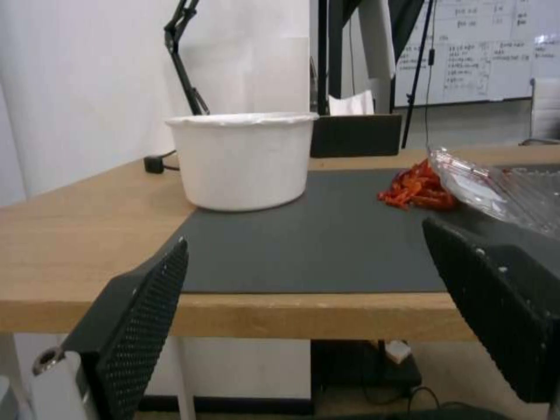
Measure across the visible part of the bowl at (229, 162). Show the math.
Real span ≈ 19.1 cm
Edges: (180, 165), (308, 159)
Span in pixels = √((308 − 180)² + (165 − 159)²) = 128 px
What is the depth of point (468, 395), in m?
1.177
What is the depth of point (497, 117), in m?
2.539
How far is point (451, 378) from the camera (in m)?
1.252
